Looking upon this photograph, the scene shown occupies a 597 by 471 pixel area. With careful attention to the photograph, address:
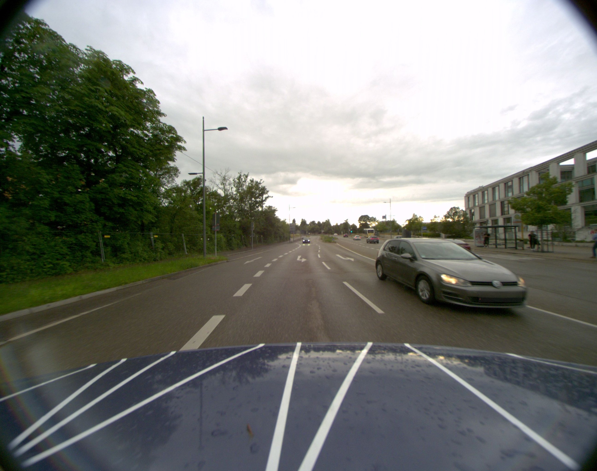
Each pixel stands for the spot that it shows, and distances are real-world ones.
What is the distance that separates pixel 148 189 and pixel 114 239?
4.79 metres

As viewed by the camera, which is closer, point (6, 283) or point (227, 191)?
point (6, 283)

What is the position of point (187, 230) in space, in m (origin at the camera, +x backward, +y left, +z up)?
(-19.53, 10.43, 0.70)

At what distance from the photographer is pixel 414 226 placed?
40609 mm

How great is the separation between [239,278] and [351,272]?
5.01 m

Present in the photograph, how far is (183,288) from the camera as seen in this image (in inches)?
301

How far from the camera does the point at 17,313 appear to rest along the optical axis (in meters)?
4.86

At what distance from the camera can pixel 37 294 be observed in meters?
5.84

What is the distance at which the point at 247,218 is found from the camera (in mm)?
32466

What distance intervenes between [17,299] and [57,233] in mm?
6235

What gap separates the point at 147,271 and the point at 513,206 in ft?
90.0

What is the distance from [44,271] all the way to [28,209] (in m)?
2.64

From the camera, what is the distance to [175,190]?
1856 centimetres

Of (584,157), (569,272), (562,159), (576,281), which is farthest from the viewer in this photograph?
(562,159)

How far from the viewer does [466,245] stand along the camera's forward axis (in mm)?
15713

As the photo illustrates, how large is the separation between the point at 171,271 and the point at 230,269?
9.35 feet

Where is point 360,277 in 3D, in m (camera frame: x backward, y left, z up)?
(-8.50, -2.45, -1.62)

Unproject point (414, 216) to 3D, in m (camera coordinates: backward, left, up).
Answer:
(-42.04, -22.91, 4.33)

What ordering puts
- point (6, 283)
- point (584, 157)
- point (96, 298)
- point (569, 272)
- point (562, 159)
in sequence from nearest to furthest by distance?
point (96, 298) < point (6, 283) < point (569, 272) < point (584, 157) < point (562, 159)

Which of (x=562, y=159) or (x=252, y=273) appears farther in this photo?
(x=562, y=159)

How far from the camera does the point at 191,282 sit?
8660 millimetres

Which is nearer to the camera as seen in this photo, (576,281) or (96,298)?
(96,298)

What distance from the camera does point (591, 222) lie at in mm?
31797
